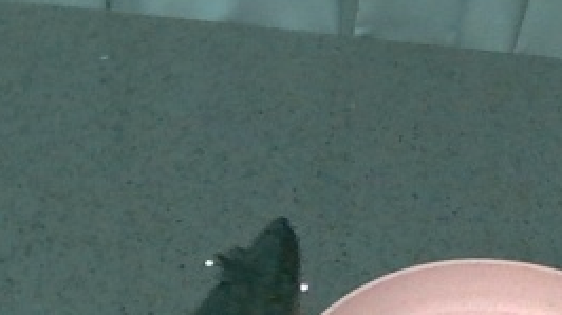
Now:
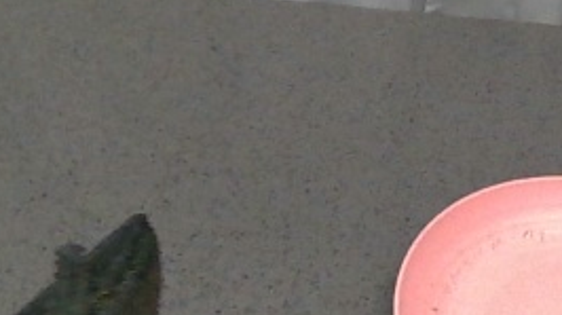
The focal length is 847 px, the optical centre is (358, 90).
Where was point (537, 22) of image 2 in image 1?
[481, 48]
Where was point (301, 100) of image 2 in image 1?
[193, 146]
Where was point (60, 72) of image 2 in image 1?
out of view
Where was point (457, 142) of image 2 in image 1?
[369, 202]
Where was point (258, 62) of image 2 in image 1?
[152, 97]
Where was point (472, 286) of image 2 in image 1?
out of view
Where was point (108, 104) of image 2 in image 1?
out of view
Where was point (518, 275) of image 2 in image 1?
out of view
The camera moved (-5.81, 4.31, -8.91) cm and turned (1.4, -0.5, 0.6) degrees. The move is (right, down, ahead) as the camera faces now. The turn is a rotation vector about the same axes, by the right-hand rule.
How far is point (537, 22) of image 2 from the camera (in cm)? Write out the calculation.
Same point in image 1: (481, 48)
Lens distortion: small
Corrected for the turn = (481, 48) rotated by (-1.4, 0.5, -0.6) degrees = (488, 67)
Disparity in x = 488 - 537 = -49 px
Pixels from centre = 488 - 358 = 130 px
Depth = (focal length · move right - pixels from centre · move ahead) / disparity = (847 · (-5.81) - 130 · (-8.91)) / (-49) = (-4921.07 - (-1158.3)) / (-49) = -3762.77 / (-49) = 76.8 cm
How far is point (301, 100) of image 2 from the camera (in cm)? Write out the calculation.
Same point in image 1: (193, 146)
Lens distortion: small
Corrected for the turn = (193, 146) rotated by (-1.4, 0.5, -0.6) degrees = (201, 168)
Disparity in x = 201 - 301 = -100 px
Pixels from centre = 201 - 358 = -157 px
Depth = (focal length · move right - pixels from centre · move ahead) / disparity = (847 · (-5.81) - (-157) · (-8.91)) / (-100) = (-4921.07 - 1398.87) / (-100) = -6319.94 / (-100) = 63.2 cm
